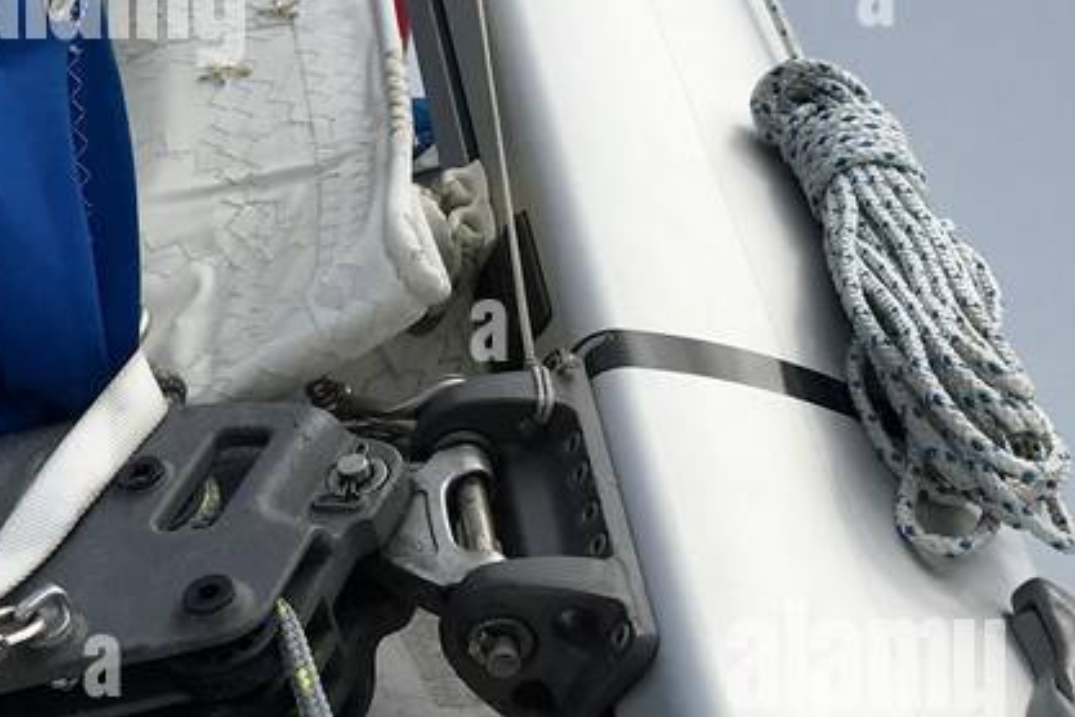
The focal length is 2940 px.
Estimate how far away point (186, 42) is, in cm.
230.5
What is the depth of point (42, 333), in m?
1.974
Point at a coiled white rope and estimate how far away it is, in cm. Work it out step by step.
Pixel: (916, 323)
Endpoints: (803, 60), (1058, 550)
Size in pixels = √((1058 − 803)² + (550 − 60)²) = 552 px
Actual size ≈ 38.9 cm
Depth = focal length × actual size / size in pixels = 2940 × 38.9 / 552 = 207.2 cm
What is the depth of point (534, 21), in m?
2.299
